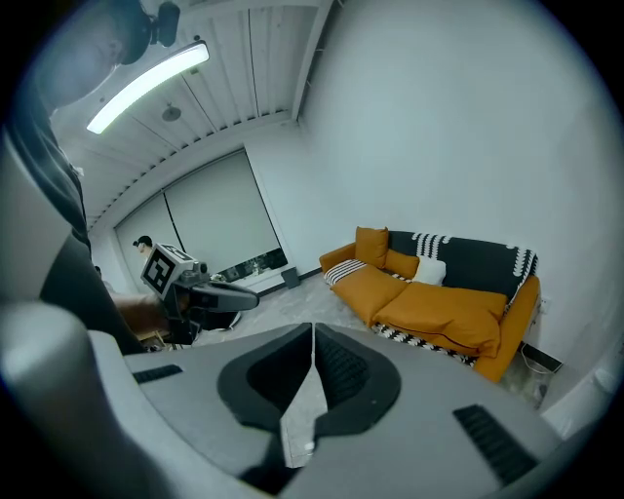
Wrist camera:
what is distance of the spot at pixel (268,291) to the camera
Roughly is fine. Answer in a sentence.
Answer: I'd estimate 2.4 metres.
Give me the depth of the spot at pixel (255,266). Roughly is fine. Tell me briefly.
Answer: 2.4 metres, roughly.
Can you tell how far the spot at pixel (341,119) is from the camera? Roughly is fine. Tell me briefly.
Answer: About 1.3 metres.
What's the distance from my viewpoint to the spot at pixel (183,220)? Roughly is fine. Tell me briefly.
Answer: Depth: 2.1 metres.
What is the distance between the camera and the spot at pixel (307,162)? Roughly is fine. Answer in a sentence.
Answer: That's 2.3 metres.
